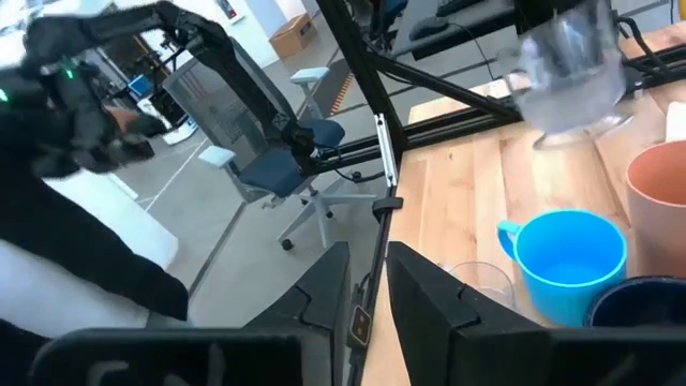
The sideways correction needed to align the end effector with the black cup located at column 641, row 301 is 0.22 meters right.
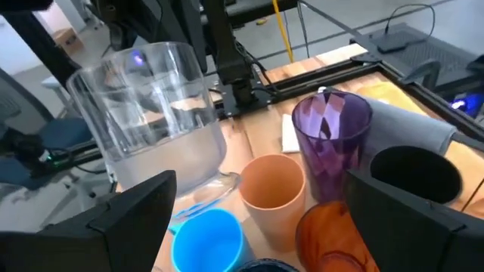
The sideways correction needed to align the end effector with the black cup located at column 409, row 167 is 0.18 meters right.
